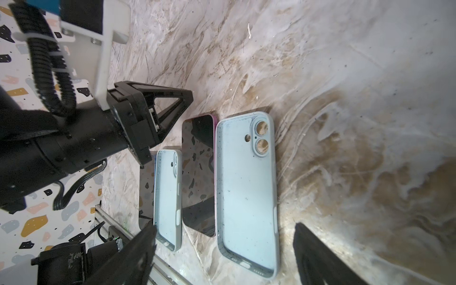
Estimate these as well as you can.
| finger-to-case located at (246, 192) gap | 0.08 meters |
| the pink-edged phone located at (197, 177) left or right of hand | left |
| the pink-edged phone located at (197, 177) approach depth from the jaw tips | 0.12 meters |
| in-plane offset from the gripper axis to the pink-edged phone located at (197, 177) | 0.04 meters to the left / 0.06 meters down |
